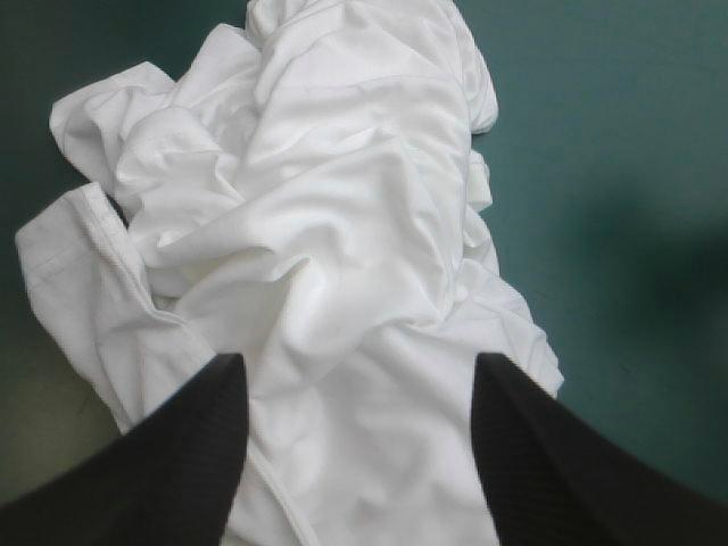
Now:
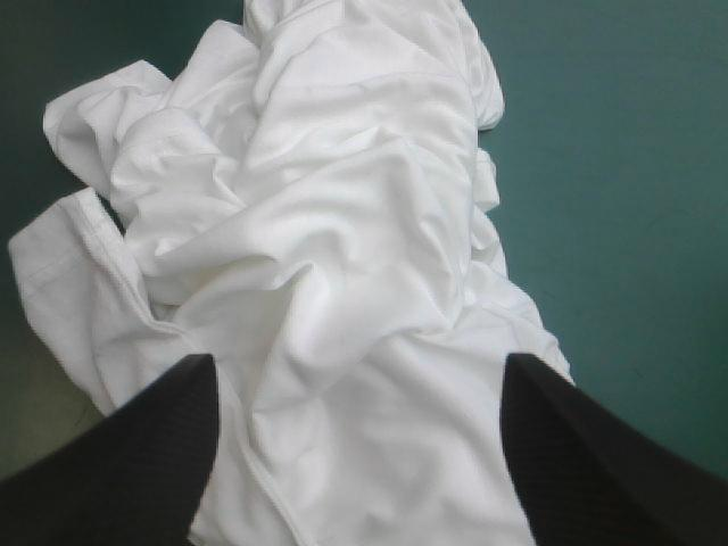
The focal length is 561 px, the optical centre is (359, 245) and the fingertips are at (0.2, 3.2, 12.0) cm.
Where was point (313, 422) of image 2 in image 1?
[308, 410]
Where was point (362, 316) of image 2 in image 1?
[357, 308]
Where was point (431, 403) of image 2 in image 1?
[422, 391]
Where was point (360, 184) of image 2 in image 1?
[357, 181]
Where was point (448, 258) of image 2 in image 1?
[441, 253]
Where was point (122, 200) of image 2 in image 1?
[126, 194]
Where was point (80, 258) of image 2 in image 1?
[85, 250]
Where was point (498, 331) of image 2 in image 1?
[489, 324]
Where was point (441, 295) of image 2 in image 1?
[433, 288]
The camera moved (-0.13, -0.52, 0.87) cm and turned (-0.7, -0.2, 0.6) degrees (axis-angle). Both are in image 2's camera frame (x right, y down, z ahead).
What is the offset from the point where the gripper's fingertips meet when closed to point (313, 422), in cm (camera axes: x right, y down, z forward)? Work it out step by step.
In image 1: (308, 410)
Lens distortion: small
With the camera's turn undone = (308, 410) rotated by (0.7, 0.2, -0.6) degrees = (312, 403)
Shift in y = 403 - 422 = -19 px
Pixels from centre = 403 - 245 = 158 px
Depth = (focal length · move down - pixels from centre · move ahead) / shift = (561 · (-0.52) - 158 · 0.87) / (-19) = (-291.72 - 137.46) / (-19) = -429.18 / (-19) = 22.6 cm
Right of the camera = (x - centre x) · depth / focal length = (313 - 359) · 22.6 / 561 = -1.9 cm
Down from the camera = (y - centre y) · depth / focal length = (422 - 245) · 22.6 / 561 = 7.1 cm
From the fingertips = (right, down, depth) - fingertips = (-1.9, 7.1, 22.6) - (0.2, 3.2, 12.0) = (-2.1, 3.9, 10.6) cm
Between the fingers? no
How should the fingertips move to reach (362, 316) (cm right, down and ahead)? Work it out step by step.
In image 1: (357, 308)
Lens distortion: small
With the camera's turn undone = (357, 308) rotated by (0.7, 0.2, -0.6) degrees = (360, 301)
Shift in y = 301 - 316 = -15 px
Pixels from centre = 301 - 245 = 56 px
Depth = (focal length · move down - pixels from centre · move ahead) / shift = (561 · (-0.52) - 56 · 0.87) / (-15) = (-291.72 - 48.72) / (-15) = -340.44 / (-15) = 22.7 cm
Right of the camera = (x - centre x) · depth / focal length = (362 - 359) · 22.7 / 561 = 0.1 cm
Down from the camera = (y - centre y) · depth / focal length = (316 - 245) · 22.7 / 561 = 2.9 cm
From the fingertips = (right, down, depth) - fingertips = (0.1, 2.9, 22.7) - (0.2, 3.2, 12.0) = (-0.1, -0.3, 10.7) cm
Between the fingers? no
